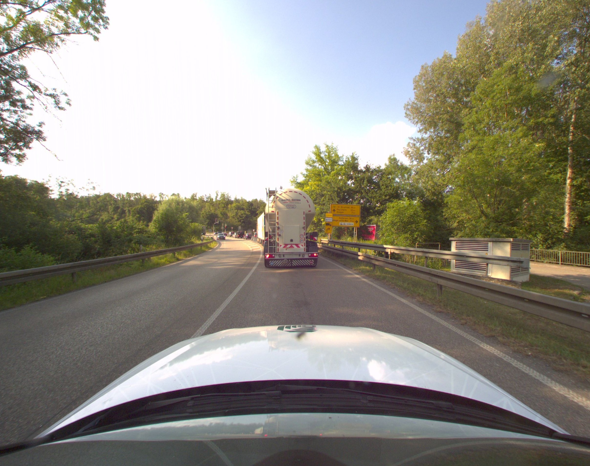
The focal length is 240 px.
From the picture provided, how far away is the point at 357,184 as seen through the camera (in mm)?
29173

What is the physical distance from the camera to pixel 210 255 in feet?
58.8

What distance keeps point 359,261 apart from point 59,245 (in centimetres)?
1846

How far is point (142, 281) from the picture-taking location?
26.6 feet

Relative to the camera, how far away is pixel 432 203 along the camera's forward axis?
107ft

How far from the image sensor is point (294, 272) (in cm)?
952

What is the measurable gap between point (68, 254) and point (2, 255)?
802 cm

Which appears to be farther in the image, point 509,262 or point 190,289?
point 509,262

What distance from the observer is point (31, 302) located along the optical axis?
5650 mm

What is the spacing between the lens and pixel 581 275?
13.4m

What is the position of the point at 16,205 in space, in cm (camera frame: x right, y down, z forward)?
(-1557, -150, 1318)

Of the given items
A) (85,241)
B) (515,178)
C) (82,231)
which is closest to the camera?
(515,178)

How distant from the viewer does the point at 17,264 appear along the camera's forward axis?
924 cm

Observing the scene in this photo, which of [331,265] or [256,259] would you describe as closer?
[331,265]

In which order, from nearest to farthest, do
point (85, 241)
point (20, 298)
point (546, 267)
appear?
point (20, 298), point (546, 267), point (85, 241)

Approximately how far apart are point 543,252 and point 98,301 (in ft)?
91.3

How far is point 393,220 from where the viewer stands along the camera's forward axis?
60.0 ft

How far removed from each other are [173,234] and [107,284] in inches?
597

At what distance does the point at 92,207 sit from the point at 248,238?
117 ft

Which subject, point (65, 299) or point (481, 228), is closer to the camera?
point (65, 299)

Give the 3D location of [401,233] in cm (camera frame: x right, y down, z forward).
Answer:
(818, 2, 1837)

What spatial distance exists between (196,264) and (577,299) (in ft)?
50.1

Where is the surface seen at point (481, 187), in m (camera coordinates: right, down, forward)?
(8.91, -2.12, 11.43)
